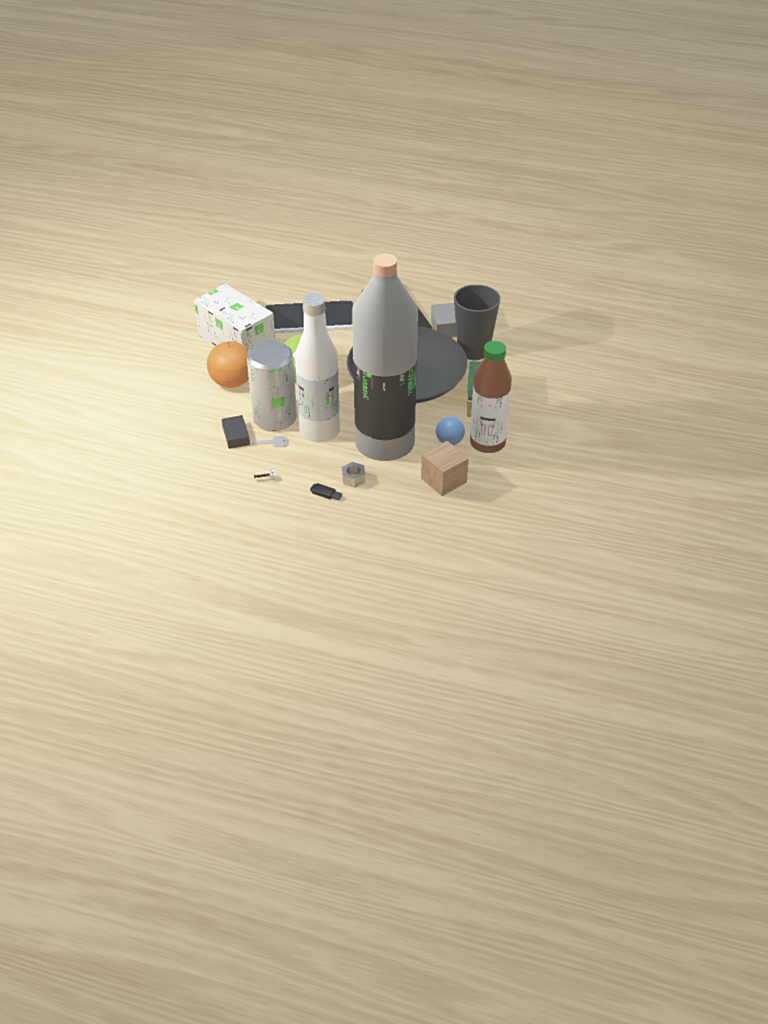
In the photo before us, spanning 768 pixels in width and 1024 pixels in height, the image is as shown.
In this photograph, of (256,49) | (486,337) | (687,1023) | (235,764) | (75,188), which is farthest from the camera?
(256,49)

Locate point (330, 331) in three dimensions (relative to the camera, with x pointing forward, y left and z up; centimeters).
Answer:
(201.1, 8.7, 29.3)

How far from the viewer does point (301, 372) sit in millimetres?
1737

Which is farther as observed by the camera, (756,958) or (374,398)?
(374,398)

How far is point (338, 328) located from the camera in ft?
6.597

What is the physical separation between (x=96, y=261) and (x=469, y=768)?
1198 mm

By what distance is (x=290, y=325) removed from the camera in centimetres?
200.9

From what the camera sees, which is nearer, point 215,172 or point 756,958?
point 756,958

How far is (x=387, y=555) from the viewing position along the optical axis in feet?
5.430

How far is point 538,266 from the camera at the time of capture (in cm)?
214.6

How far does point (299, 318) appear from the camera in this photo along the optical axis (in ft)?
6.635

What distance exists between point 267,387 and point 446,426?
0.263 metres

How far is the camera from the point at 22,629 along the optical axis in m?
1.563

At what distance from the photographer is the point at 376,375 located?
1.680 metres

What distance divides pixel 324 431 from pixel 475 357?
302mm

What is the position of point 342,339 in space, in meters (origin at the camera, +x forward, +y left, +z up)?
(1.996, 0.067, 0.278)

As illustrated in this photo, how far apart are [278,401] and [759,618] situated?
73.0 centimetres
